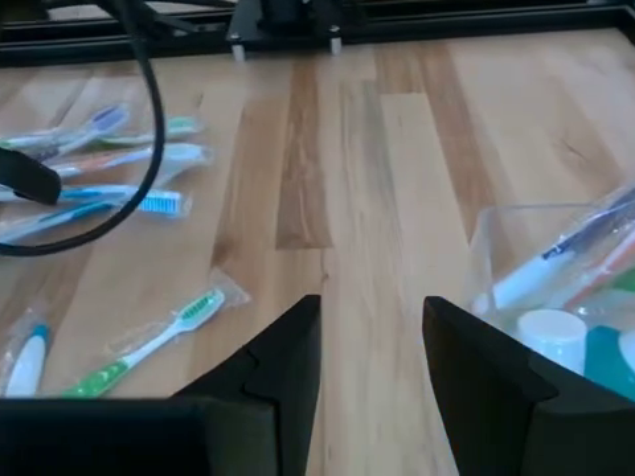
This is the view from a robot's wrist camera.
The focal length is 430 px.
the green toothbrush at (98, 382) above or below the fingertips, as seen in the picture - Below.
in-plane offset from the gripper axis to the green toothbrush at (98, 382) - Left by 14 cm / down by 10 cm.
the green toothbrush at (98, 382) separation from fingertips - 20 cm.
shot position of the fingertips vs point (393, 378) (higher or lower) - Higher.
